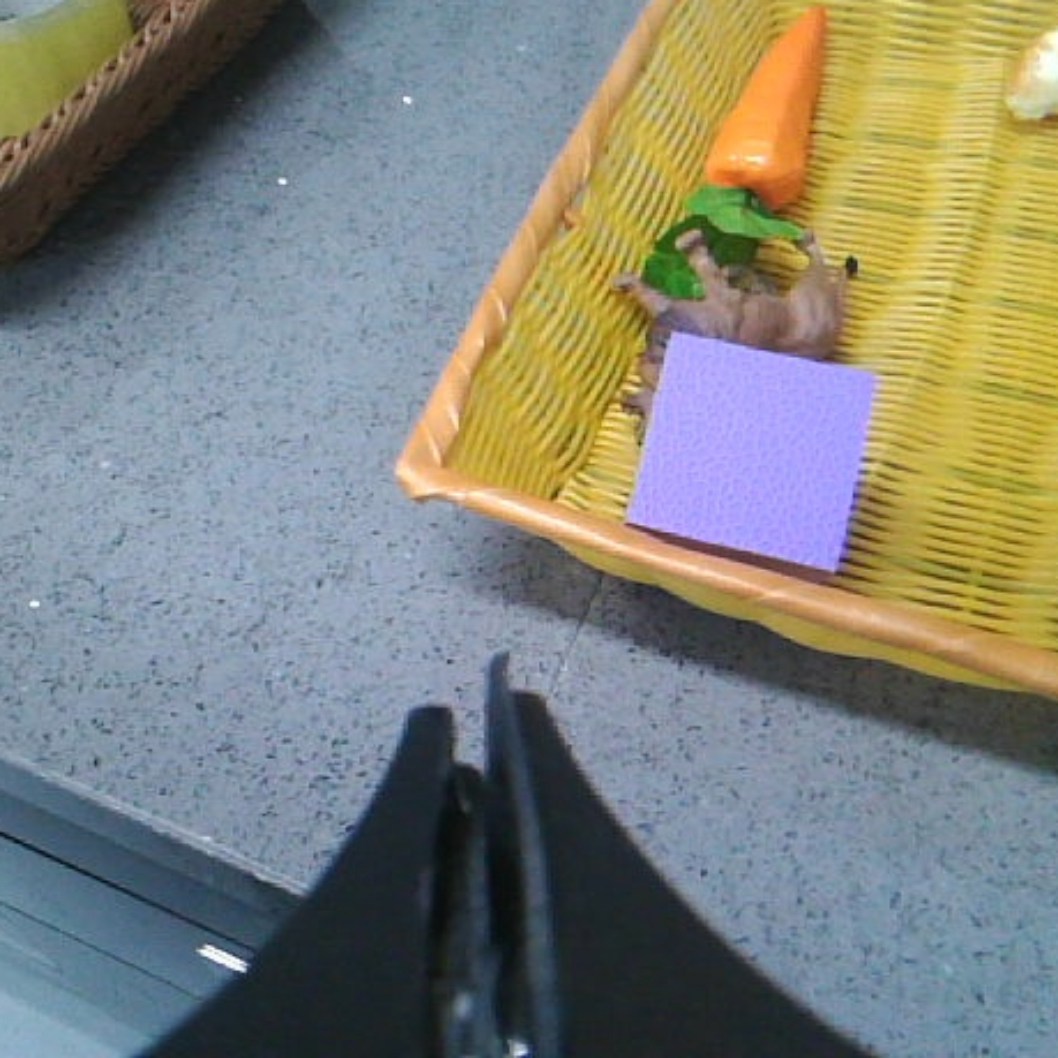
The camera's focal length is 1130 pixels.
Would nudging the camera leftward bring the toy carrot closer to the middle of the view?
A: yes B: no
Answer: B
Which side should I shove the purple block at pixel x=754, y=436 from, left or right, so it slides out of the frame across the closer side edge?
A: right B: left
Answer: B
If a scanner read this picture from top to bottom, which of the purple block at pixel x=754, y=436 or the toy carrot would get scanned last?
A: the toy carrot B: the purple block
Answer: B
A curtain is lowered over the photo from its top edge. Which of the toy carrot or the purple block at pixel x=754, y=436 gets covered first?
A: the purple block B: the toy carrot
Answer: B
